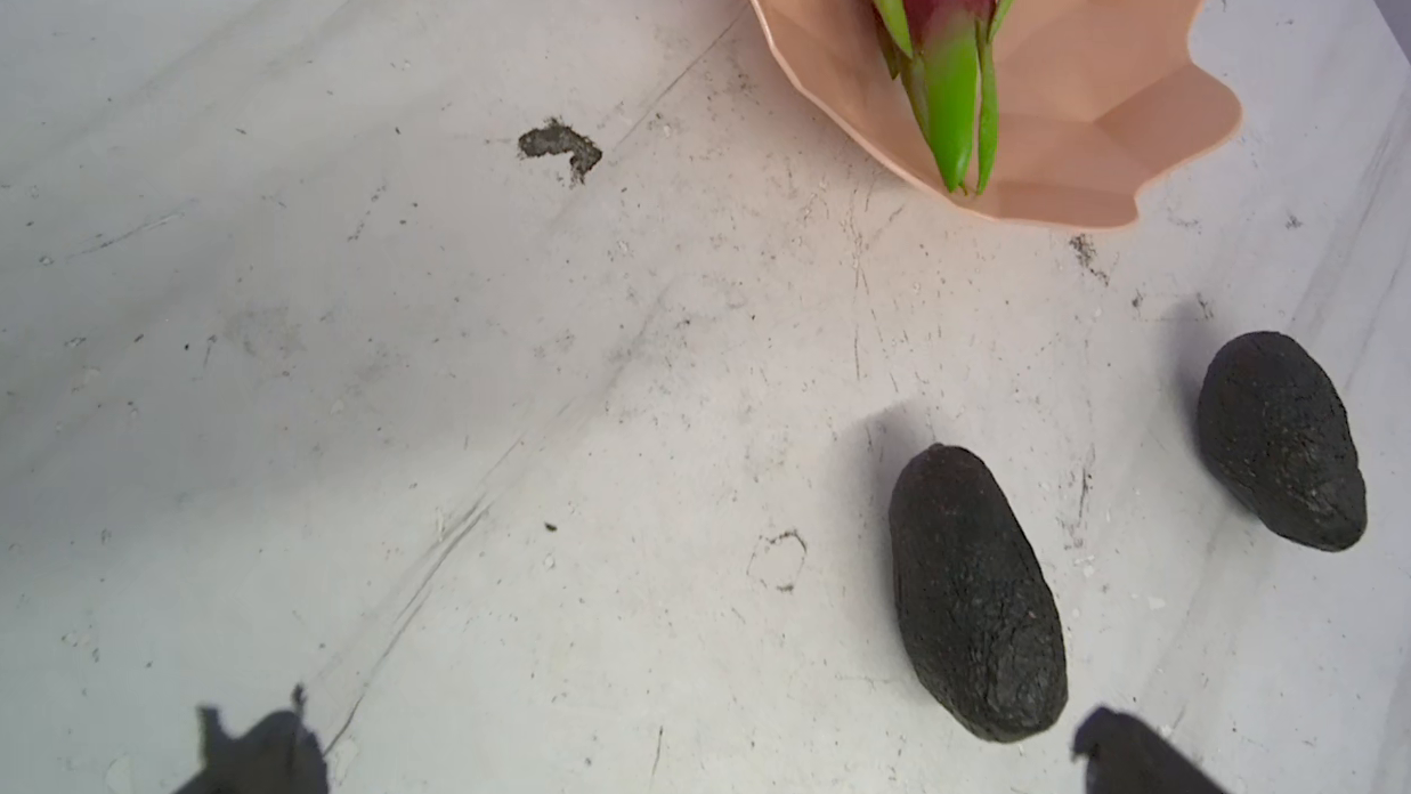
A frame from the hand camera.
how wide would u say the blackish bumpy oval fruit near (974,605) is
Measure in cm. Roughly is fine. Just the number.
5
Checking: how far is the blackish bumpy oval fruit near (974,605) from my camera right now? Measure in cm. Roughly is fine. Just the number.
25
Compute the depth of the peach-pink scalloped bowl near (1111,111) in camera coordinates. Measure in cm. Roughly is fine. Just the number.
36
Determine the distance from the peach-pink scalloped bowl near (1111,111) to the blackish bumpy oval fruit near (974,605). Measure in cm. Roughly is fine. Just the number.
23
